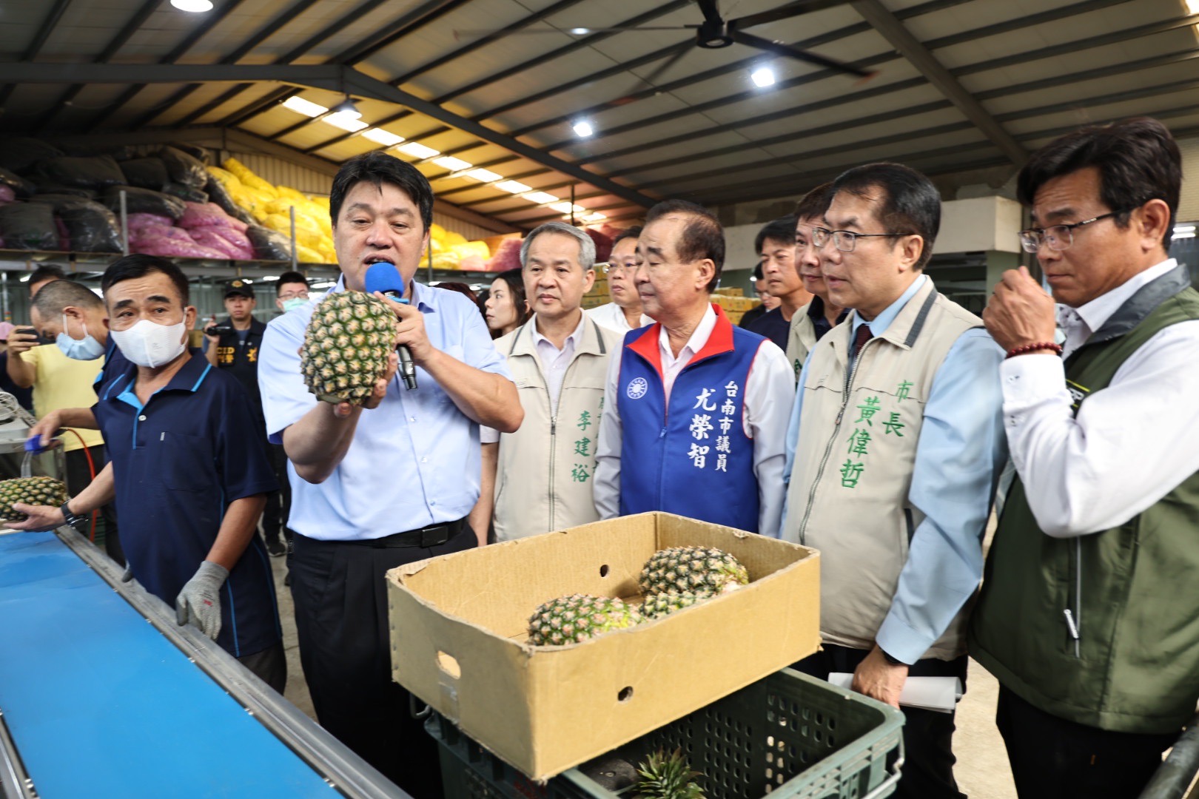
Going by depth from the camera, is the pineapple seen at (346, 346) the nearer one relative to the man wearing eyeglasses seen at (621, 288)?
Answer:
yes
Can you tell me which is farther away, the point at (1142, 600) or the point at (568, 488)?
Answer:
the point at (568, 488)
How far off is the black-rimmed eyeglasses seen at (1057, 234) from the man wearing eyeglasses seen at (621, 288)? (Unit: cm) Round it.
Answer:
around 184 cm
Please report the distance between the lens and the black-rimmed eyeglasses seen at (1057, 234). (Unit: cm) Round it.
Answer:
around 123 cm
How far back from the lens is the point at (1080, 449)? (Unit: cm) Round it.
Answer:
around 108 cm
I'd like the distance from the camera to the point at (1109, 229). (Unit: cm) Round it.
Answer:
around 120 cm
